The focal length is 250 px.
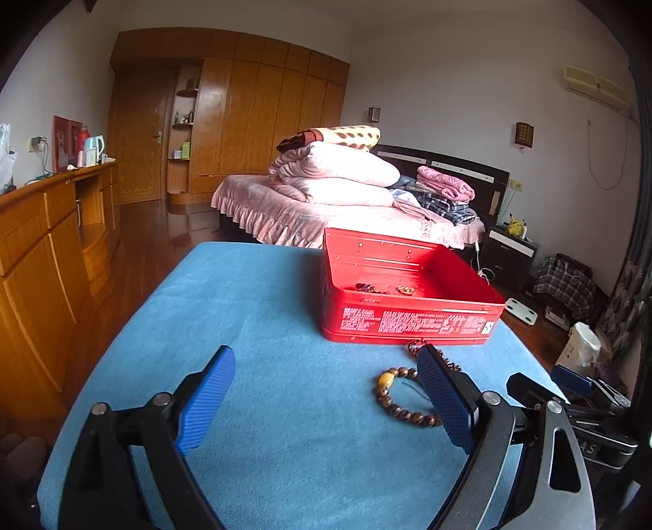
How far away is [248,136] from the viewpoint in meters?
2.956

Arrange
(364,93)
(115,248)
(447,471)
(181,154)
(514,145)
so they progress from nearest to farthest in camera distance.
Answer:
1. (447,471)
2. (115,248)
3. (514,145)
4. (181,154)
5. (364,93)

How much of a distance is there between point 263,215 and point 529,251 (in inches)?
82.22

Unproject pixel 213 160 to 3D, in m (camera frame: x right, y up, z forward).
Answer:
(-1.502, 1.564, 2.836)

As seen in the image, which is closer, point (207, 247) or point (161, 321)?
point (161, 321)

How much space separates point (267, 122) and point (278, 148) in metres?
2.213

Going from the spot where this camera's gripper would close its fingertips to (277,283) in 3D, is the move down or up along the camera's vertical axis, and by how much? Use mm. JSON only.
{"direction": "up", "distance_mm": 26}

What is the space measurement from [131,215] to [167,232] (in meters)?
1.051

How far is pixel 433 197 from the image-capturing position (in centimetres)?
175.5

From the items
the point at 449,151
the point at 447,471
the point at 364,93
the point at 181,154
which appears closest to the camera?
the point at 447,471

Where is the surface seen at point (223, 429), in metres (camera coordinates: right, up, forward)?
(-0.083, -0.122, 0.162)

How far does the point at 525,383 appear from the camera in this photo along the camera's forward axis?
12.4cm

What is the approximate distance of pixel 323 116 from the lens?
11.181 ft

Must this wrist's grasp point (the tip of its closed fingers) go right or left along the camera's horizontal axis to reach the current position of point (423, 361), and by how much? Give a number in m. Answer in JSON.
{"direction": "right", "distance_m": 0.044}

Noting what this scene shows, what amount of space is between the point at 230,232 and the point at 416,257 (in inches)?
76.69

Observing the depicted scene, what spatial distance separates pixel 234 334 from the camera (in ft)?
0.872

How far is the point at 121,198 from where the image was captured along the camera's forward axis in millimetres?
2632

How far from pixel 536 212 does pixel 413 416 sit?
8.555 feet

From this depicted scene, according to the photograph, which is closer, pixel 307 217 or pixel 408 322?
pixel 408 322

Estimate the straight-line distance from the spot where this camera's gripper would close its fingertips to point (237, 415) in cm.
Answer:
11.9

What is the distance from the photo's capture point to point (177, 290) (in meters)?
0.320

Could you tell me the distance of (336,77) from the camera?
311.7 cm

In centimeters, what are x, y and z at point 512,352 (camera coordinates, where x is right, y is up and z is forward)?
(28.3, -11.4, 28.9)

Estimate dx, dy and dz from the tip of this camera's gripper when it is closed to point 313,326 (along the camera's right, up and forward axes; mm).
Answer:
(-15, -25, 172)

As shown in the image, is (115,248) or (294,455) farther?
(115,248)

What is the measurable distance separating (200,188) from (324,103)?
7.640 ft

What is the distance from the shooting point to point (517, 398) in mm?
125
